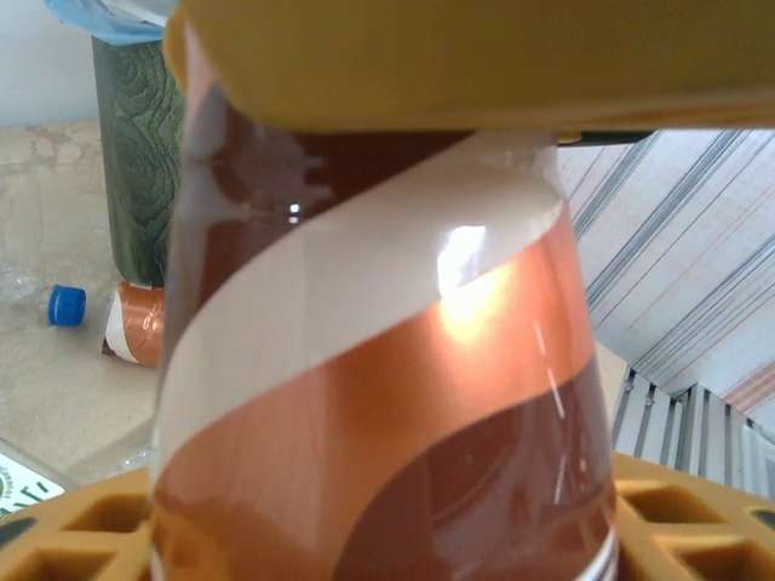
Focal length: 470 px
the loose blue cap at (67, 306) left-right relation to gripper: left
required lateral move for the copper-labelled bottle at (137, 328): left
Euclidean distance to the bin at (135, 159) from fingertips (cm): 31.7
fingertip approach distance the loose blue cap at (67, 306) (cm): 23.9
gripper approach offset of the copper-labelled bottle at (137, 328) (cm): 21.1
